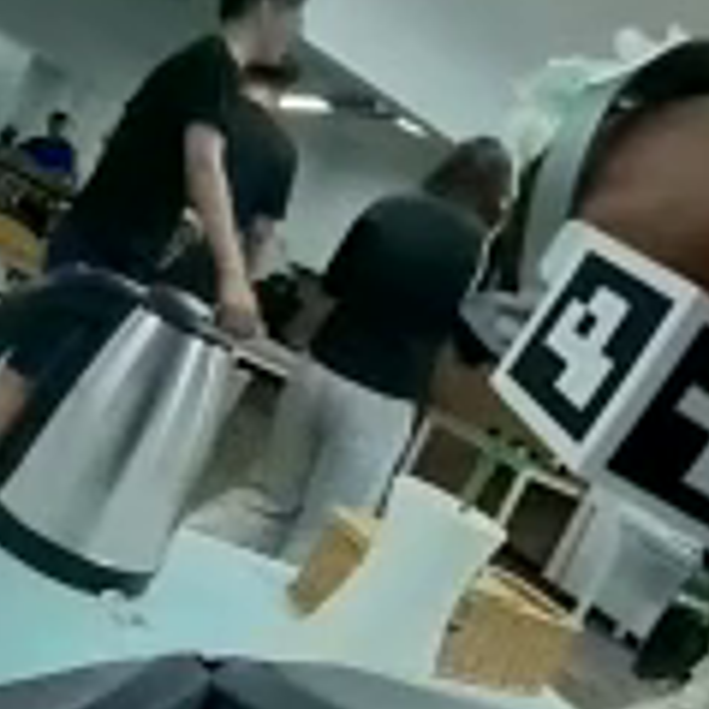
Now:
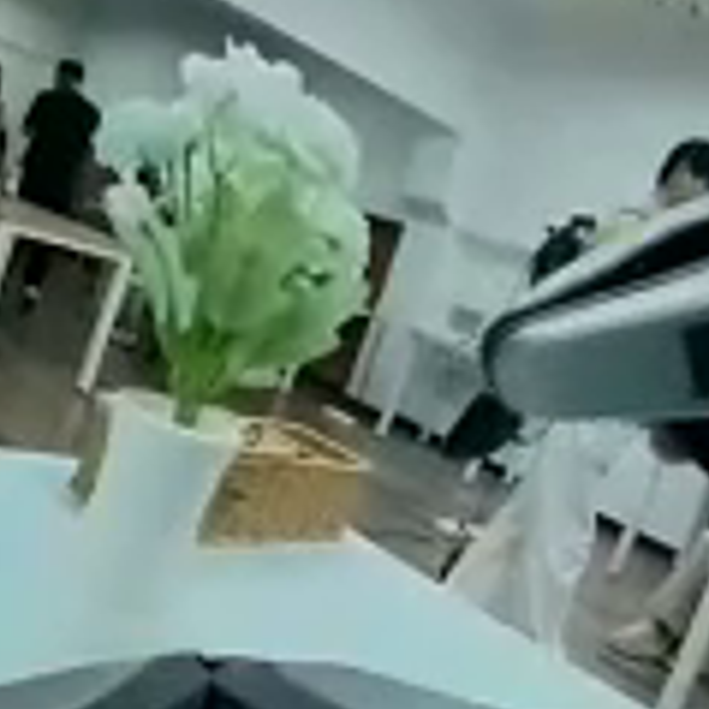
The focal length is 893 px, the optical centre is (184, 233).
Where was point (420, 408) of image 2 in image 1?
[617, 603]
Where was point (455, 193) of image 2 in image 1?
hidden
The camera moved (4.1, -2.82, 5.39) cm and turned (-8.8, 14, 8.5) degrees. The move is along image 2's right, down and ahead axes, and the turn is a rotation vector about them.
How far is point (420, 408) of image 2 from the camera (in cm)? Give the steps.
Same point in image 1: (617, 603)
Lens distortion: too large to triangulate
Estimated depth ≈ 576.3 cm
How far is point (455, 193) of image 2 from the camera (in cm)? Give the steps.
Same point in image 1: hidden, so can't triangulate
Estimated depth ≈ 597.4 cm
